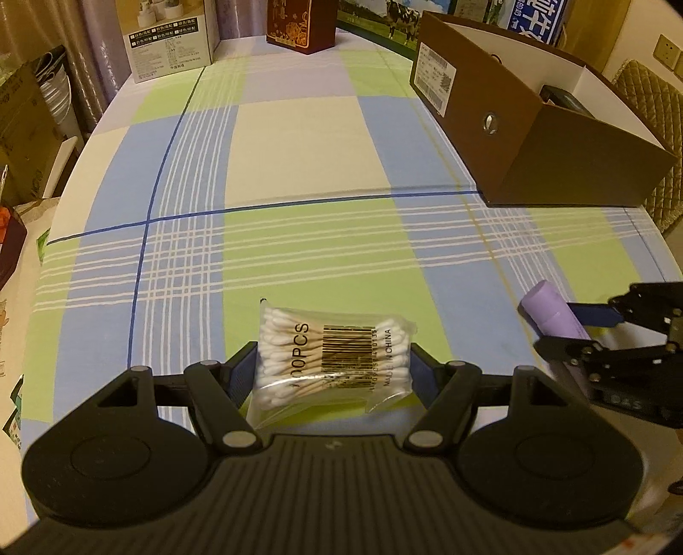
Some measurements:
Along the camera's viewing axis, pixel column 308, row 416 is 17.4 centimeters out.
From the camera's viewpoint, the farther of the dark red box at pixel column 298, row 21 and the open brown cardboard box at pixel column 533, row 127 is the dark red box.
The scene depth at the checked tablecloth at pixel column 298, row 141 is 30.4 centimeters.
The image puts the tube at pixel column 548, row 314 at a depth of 19.4 centimeters.
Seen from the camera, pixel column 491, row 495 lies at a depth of 4.0 centimeters.
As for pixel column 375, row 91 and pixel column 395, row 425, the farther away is pixel column 375, row 91.
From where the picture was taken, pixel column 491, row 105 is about 23.4 centimeters away.
